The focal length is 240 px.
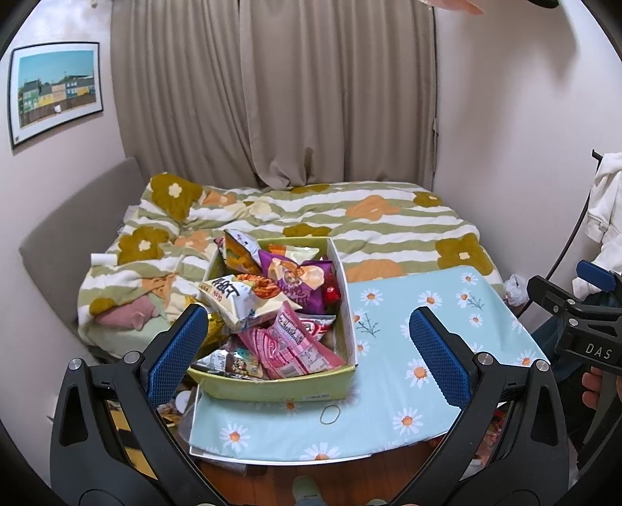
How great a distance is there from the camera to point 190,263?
832 millimetres

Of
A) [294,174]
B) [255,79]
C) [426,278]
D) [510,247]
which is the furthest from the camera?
[294,174]

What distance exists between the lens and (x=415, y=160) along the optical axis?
1.50 metres

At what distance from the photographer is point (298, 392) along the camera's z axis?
12.01 inches

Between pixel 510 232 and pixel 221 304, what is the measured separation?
3.954ft

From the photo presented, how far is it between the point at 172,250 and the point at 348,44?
4.916 ft

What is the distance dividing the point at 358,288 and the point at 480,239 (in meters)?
0.98

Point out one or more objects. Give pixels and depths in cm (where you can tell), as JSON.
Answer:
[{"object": "purple bag", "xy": [299, 280], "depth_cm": 37.7}, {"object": "pink striped bag", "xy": [288, 346], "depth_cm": 28.4}, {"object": "light blue daisy cloth", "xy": [428, 374]}, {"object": "white bag", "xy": [233, 296], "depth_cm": 28.8}, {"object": "yellow-green box", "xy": [272, 385], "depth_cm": 28.4}, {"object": "rubber band", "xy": [331, 415]}]

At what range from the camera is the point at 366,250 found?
3.216 feet

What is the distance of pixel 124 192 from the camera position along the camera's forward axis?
41.44 inches

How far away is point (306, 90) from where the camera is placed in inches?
46.04

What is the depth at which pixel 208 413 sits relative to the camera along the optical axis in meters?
0.31

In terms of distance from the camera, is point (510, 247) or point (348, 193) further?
point (348, 193)

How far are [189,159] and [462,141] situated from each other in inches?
64.67

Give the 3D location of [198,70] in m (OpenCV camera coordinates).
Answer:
(-0.629, -0.977, 0.981)

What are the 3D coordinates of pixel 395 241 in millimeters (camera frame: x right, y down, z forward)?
(384, -4, 1017)

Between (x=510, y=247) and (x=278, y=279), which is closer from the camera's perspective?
(x=278, y=279)

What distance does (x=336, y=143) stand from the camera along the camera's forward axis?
1.39 meters
